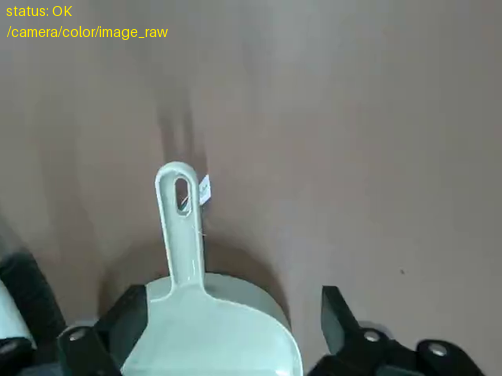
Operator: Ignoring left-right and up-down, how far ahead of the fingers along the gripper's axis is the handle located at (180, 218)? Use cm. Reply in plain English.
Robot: Still 9.6 cm.
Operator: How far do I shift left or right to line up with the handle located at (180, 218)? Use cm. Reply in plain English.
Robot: Roughly 5.3 cm left.
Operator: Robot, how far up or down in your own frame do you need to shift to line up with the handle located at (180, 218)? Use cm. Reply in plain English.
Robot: I'd say 1.7 cm up.
